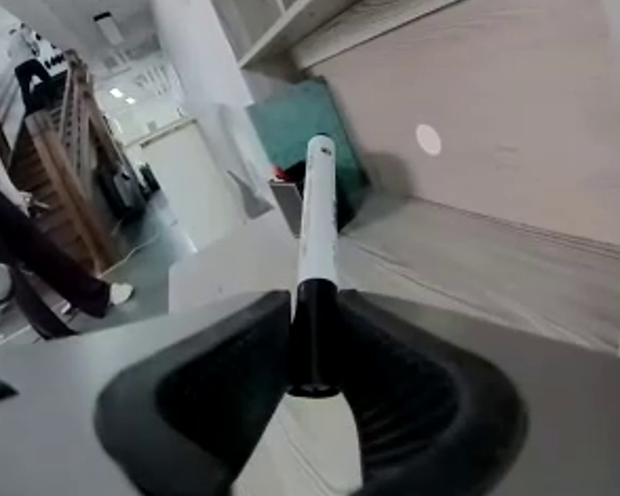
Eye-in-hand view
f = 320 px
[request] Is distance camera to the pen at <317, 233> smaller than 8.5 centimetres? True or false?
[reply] False.
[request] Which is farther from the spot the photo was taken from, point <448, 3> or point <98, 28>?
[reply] Point <98, 28>.
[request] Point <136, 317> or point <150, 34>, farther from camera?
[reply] Point <150, 34>.
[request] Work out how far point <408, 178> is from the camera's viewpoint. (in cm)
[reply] About 51.6 centimetres.
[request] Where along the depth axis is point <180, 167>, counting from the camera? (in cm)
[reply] About 139.5 centimetres.
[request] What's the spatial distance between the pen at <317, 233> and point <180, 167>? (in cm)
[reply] About 144.6 centimetres.
